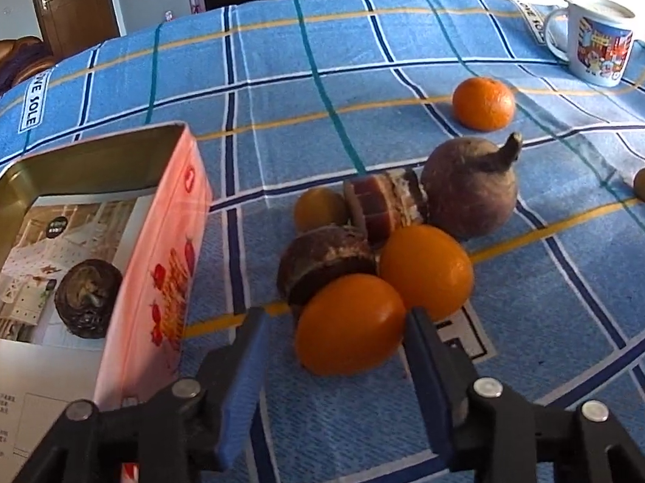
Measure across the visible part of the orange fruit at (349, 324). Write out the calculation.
Physical size ≈ 3.4 cm
Edges: (349, 274), (349, 373)
Apparent size = 373 - 274 = 99 px
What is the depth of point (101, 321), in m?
0.134
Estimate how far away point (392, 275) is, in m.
0.135
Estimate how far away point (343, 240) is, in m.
0.135
